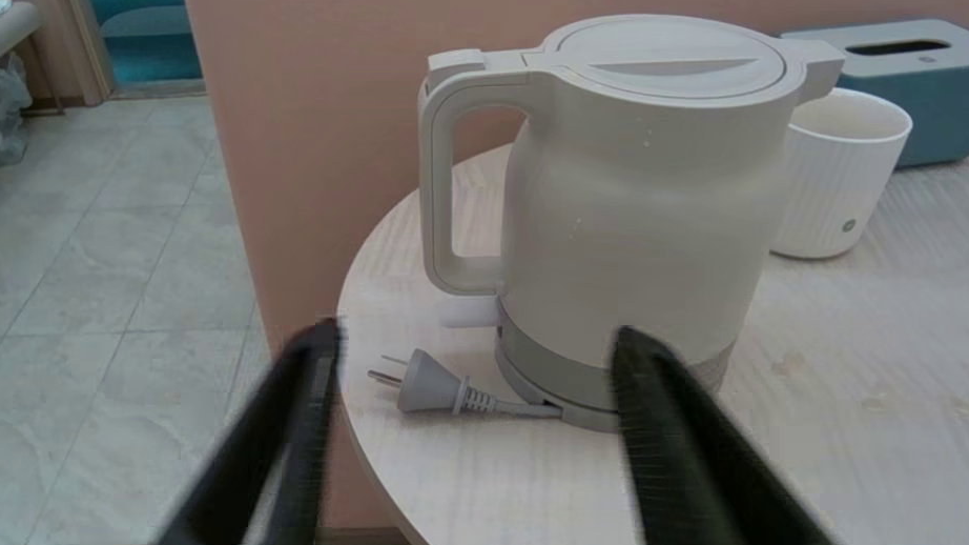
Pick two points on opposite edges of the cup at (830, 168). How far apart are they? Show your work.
Real span ≈ 13.1 cm
Opposite edges: (793, 256), (864, 92)
Span in the image = √((864 - 793)² + (256 - 92)²) = 179 px
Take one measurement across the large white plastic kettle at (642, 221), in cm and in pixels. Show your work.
Real span ≈ 17.4 cm
Opposite edges: (420, 179), (768, 246)
Span in the image = √((768 - 420)² + (246 - 179)²) = 354 px
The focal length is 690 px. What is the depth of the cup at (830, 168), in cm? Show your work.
Depth = focal length × real span / span in the image = 690 × 13.1 / 179 = 50.5 cm
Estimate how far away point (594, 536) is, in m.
0.35
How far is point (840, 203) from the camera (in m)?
0.49
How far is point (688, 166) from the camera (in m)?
0.30
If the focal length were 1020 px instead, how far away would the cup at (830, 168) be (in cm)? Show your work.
Depth = focal length × real span / span in the image = 1020 × 13.1 / 179 = 74.6 cm
